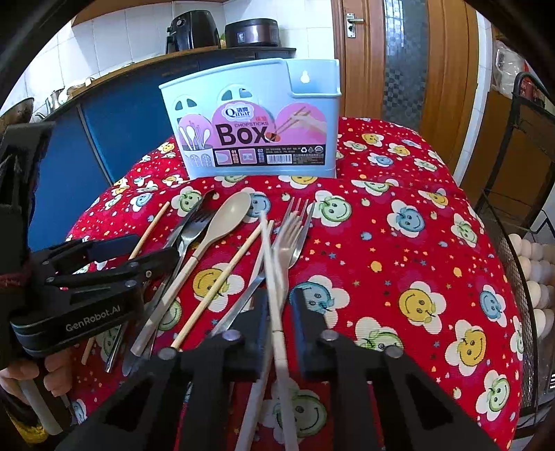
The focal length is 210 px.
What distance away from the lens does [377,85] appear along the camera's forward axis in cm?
90.1

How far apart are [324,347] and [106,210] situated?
0.32 meters

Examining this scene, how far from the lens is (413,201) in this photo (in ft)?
0.58

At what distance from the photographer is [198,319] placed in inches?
5.12

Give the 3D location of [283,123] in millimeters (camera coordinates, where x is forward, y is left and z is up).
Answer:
(180, -5, 111)

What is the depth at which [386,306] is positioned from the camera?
4.75 inches

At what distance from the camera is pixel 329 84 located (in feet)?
0.60

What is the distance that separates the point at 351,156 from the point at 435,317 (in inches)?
9.50

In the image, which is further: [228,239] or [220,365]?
[228,239]

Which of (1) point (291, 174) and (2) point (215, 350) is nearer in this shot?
(2) point (215, 350)

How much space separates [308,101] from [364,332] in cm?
18.9

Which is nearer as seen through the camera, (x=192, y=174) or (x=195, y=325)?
(x=195, y=325)

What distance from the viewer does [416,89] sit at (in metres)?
0.79

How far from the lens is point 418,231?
15.9 centimetres

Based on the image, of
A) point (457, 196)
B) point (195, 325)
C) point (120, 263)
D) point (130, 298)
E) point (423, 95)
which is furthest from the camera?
point (423, 95)

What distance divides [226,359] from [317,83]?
0.846 feet

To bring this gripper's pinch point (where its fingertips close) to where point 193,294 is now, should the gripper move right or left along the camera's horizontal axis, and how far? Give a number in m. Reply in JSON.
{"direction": "left", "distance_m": 0.063}

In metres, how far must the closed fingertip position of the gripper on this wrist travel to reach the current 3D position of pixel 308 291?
0.02

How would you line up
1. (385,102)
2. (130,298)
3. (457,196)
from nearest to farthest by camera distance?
(130,298) < (457,196) < (385,102)

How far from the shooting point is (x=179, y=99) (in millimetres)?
170

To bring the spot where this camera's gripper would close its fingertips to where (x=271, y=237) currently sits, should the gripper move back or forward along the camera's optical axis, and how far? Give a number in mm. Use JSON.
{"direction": "forward", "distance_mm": 45}

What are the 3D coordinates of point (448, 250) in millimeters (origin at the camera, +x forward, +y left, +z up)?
(140, -147, -8)

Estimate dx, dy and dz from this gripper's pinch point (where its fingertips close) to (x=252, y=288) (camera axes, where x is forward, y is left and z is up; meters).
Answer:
(0.013, 0.018, 0.004)

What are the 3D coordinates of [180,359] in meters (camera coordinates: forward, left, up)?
(0.065, 0.037, -0.045)

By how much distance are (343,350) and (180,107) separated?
0.25m

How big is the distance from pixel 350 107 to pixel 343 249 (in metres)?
1.32

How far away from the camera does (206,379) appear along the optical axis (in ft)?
0.18
